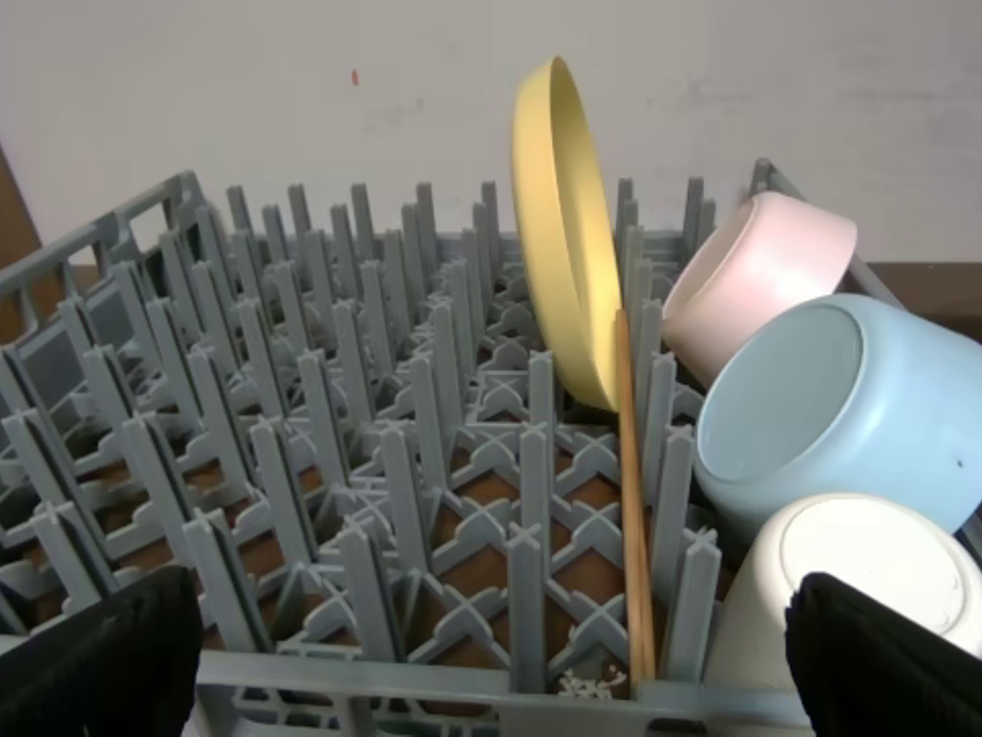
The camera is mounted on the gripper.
the blue bowl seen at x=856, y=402 z distance from camera: 22.1 centimeters
the wooden chopstick forward distance from tips along the gripper's pointing direction: 18.2 centimeters
